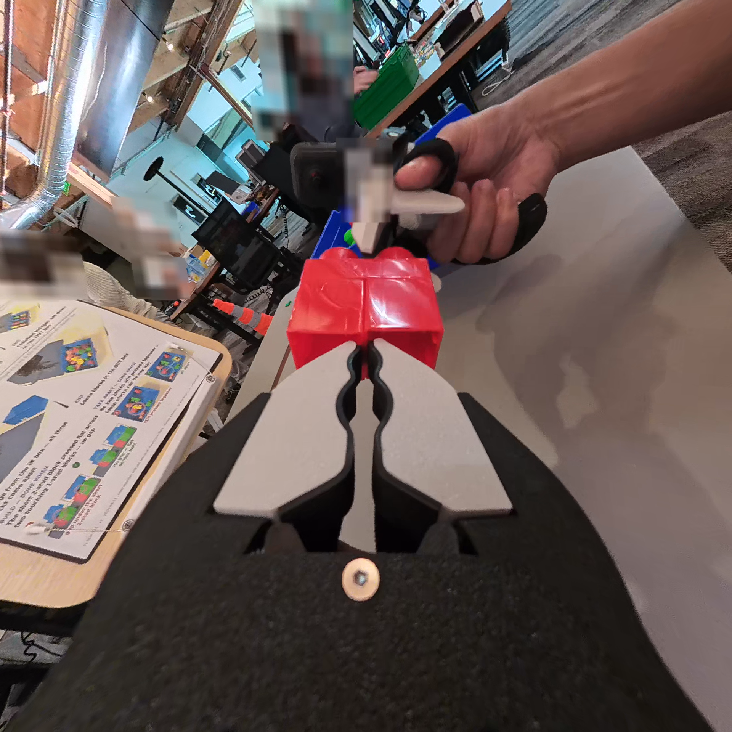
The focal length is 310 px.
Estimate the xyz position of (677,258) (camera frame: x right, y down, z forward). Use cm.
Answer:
(23.7, -8.2, 23.4)

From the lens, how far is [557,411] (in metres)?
0.233

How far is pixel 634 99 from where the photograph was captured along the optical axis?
20.7 centimetres

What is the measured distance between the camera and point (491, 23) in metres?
1.102

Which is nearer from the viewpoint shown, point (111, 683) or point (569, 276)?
point (111, 683)

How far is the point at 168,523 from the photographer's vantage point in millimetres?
61

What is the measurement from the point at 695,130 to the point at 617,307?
1578 mm

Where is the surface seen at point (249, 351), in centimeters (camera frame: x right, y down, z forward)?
(-122.8, -15.5, 324.8)

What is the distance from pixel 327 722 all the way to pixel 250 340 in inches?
128.99

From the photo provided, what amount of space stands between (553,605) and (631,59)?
1.046 feet

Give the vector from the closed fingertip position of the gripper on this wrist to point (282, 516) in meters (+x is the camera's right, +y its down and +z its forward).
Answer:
(-0.016, 0.040, -0.081)

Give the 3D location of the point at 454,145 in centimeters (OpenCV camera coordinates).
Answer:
(5.9, -14.8, 20.6)

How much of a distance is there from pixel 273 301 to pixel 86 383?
305.1 centimetres

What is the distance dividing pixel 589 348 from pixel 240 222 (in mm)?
3042

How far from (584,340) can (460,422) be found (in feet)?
0.740

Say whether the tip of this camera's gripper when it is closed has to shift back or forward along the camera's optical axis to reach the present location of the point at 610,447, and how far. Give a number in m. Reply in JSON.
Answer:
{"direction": "forward", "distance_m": 0.056}

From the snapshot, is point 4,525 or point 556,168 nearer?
point 556,168

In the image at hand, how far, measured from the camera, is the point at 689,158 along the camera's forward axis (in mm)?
1089

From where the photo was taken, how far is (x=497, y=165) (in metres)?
0.224

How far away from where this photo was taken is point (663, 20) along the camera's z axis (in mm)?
197

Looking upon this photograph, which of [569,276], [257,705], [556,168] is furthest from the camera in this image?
[569,276]

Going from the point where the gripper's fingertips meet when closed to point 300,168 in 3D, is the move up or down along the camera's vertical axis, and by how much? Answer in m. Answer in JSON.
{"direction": "up", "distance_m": 0.154}

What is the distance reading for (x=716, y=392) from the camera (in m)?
0.180

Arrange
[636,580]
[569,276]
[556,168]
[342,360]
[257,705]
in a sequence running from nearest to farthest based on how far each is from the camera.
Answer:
[257,705] < [342,360] < [636,580] < [556,168] < [569,276]

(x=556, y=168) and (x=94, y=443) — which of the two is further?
(x=94, y=443)

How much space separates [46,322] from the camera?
1.396 feet

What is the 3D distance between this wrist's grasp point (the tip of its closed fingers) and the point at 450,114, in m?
0.491
